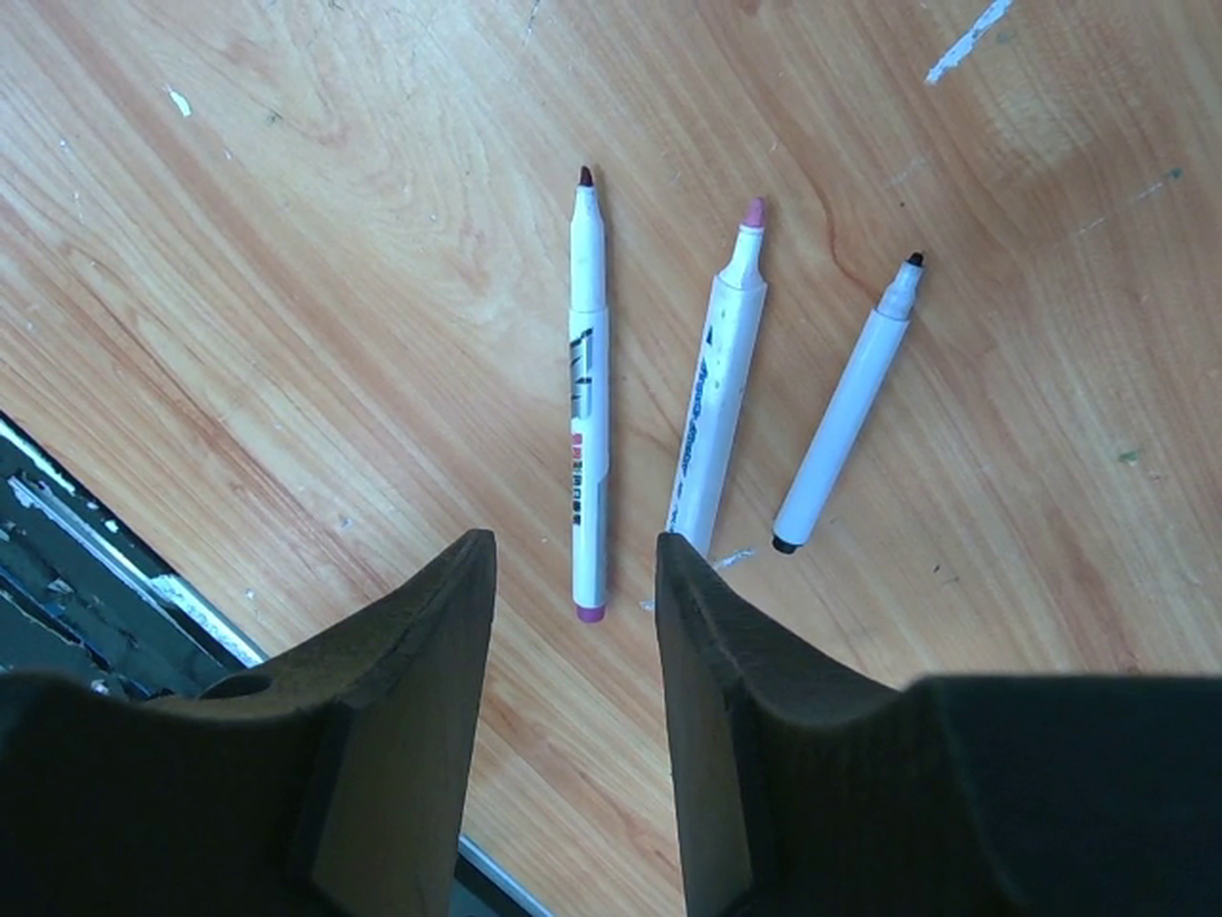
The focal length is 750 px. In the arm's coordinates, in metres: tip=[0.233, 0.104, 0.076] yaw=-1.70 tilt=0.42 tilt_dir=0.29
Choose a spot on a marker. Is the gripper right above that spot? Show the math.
Marker: pixel (884, 329)
Going straight down, the gripper lands at: (623, 417)
Offset right in the picture ≈ 0.062 m
Offset up in the picture ≈ 0.032 m
Picture right, in the arm's axes = (cos(yaw), sin(yaw)) = (cos(-1.70), sin(-1.70)) = (-0.129, -0.992)
Picture up, in the arm's axes = (-sin(yaw), cos(yaw)) = (0.992, -0.129)
Move = offset right × picture right + offset up × picture up = 0.062 × (-0.129, -0.992) + 0.032 × (0.992, -0.129) = (0.024, -0.066) m
Goal = tip + move = (0.233, 0.104) + (0.024, -0.066) = (0.257, 0.038) m
Length of the move = √(0.024² + (-0.066)²) = 0.070 m
Lined up (within 0.02 m)? 0.070 ≥ 0.02, so no
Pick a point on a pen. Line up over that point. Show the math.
Pen: pixel (587, 249)
Going straight down, the gripper lands at: (623, 417)
Offset right in the picture ≈ -0.008 m
Offset up in the picture ≈ 0.047 m
Picture right, in the arm's axes = (cos(yaw), sin(yaw)) = (cos(-1.70), sin(-1.70)) = (-0.129, -0.992)
Picture up, in the arm's axes = (-sin(yaw), cos(yaw)) = (0.992, -0.129)
Move = offset right × picture right + offset up × picture up = -0.008 × (-0.129, -0.992) + 0.047 × (0.992, -0.129) = (0.048, 0.002) m
Goal = tip + move = (0.233, 0.104) + (0.048, 0.002) = (0.281, 0.106) m
Length of the move = √(0.048² + 0.002²) = 0.048 m
Already lined up (within 0.02 m)? 0.048 ≥ 0.02, so no
